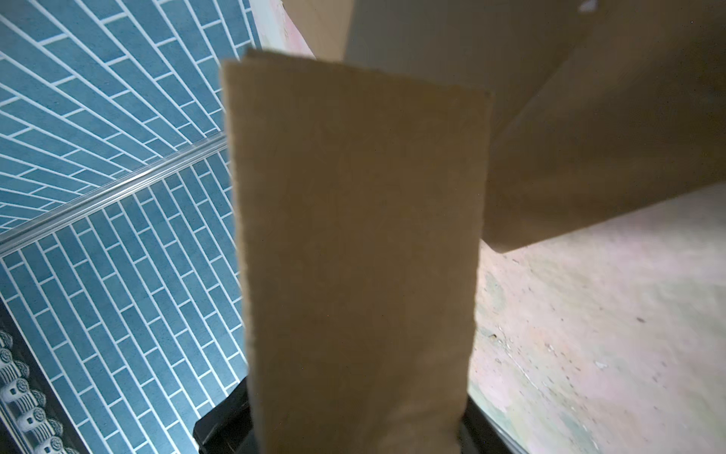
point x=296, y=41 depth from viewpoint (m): 0.31
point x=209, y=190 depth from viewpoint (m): 0.74
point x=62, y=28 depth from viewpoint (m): 0.36
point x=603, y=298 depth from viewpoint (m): 0.11
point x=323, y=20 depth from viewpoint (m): 0.22
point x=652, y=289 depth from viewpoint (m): 0.09
